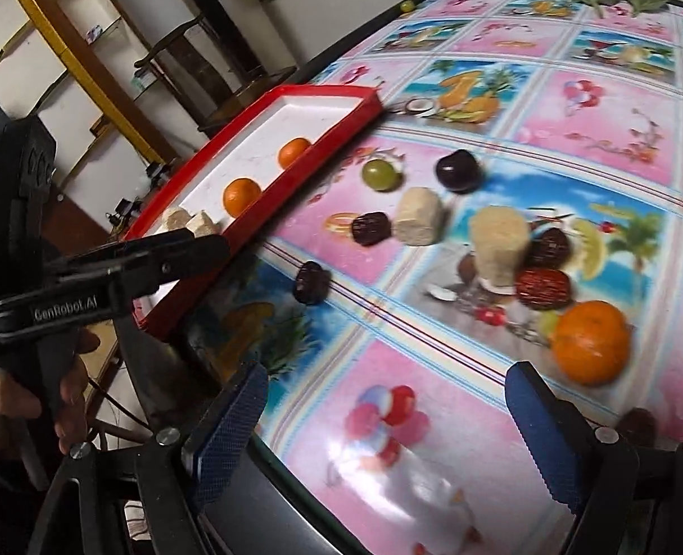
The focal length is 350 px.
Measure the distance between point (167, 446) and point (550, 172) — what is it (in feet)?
0.81

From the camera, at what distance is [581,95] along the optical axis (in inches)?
8.41

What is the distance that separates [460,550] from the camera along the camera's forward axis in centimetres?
11.1

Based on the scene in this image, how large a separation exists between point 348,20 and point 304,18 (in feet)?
1.07

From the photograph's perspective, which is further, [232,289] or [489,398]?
[232,289]

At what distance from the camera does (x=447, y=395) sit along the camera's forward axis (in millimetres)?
156

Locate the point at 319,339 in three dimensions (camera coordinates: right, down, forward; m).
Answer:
(-0.014, 0.037, 0.207)

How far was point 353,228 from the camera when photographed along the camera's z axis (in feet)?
0.74

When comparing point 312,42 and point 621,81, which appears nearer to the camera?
point 621,81

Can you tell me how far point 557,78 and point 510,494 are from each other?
334 mm

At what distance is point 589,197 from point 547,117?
0.302 feet

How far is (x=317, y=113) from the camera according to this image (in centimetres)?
37.4

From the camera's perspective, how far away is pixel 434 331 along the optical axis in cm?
17.7

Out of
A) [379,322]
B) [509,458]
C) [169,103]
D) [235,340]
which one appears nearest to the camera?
[509,458]

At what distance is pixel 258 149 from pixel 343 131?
14.0 cm

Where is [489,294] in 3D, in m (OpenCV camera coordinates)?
(0.079, 0.009, 0.173)

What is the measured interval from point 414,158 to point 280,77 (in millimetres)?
1467

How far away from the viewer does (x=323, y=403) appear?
182mm

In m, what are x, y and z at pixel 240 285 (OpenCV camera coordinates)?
(-0.080, 0.007, 0.268)

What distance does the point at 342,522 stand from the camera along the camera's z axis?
0.467 feet

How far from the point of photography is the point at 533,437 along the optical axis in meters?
0.08

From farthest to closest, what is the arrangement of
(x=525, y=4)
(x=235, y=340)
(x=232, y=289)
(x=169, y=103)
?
(x=169, y=103)
(x=525, y=4)
(x=232, y=289)
(x=235, y=340)

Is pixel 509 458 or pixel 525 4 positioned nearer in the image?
pixel 509 458
